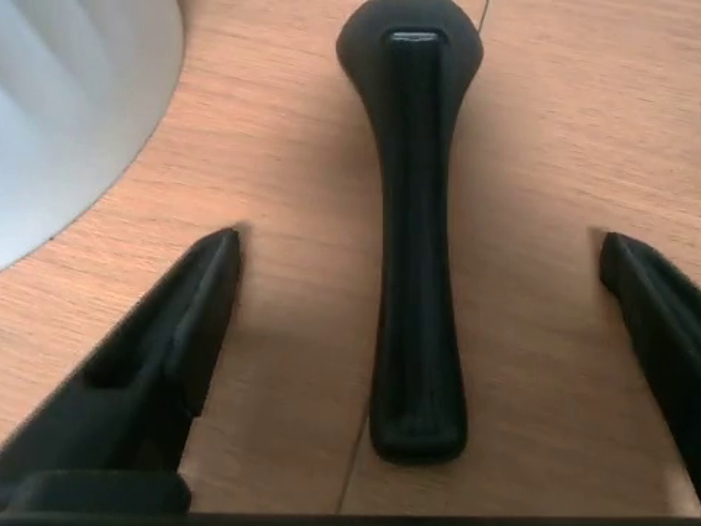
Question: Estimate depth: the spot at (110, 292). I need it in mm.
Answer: about 144 mm

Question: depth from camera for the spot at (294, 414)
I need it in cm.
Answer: about 13 cm

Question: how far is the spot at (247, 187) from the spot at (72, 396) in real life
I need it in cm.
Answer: about 9 cm

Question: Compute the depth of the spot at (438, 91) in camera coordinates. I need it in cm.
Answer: about 14 cm

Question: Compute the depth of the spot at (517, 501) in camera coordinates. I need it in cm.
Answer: about 12 cm

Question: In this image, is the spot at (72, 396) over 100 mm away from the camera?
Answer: no

